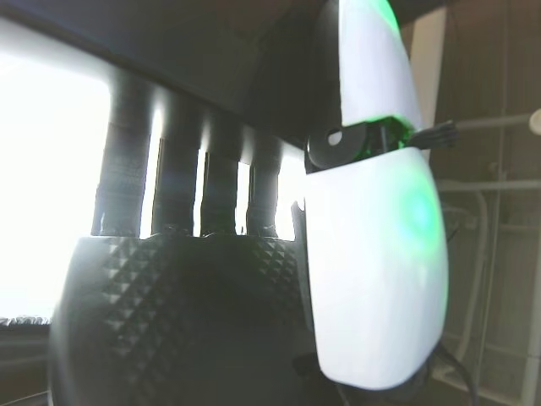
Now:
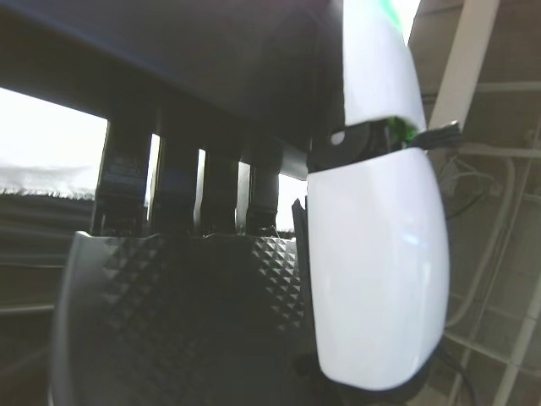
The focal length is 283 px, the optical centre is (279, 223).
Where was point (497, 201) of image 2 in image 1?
[475, 234]
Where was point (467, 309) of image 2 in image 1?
[466, 351]
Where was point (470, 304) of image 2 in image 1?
[467, 345]
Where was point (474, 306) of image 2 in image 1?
[472, 347]
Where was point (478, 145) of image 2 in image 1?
[446, 181]
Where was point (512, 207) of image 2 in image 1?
[491, 239]
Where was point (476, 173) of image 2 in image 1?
[449, 208]
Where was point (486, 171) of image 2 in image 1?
[458, 205]
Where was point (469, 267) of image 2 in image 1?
[459, 305]
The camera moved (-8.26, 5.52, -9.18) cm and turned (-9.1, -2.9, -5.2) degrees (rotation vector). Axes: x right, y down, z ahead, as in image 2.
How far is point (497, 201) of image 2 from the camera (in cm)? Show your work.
Match in image 1: (475, 234)
Lens distortion: small
Corrected for the turn = (475, 234) rotated by (9.1, 2.9, 5.2) degrees = (497, 208)
Disparity in y = 208 - 201 = 7 px, too small to triangulate
Depth ≈ 194.7 cm
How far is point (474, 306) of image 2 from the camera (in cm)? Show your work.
Match in image 1: (472, 347)
Lens distortion: too large to triangulate
Depth ≈ 206.4 cm
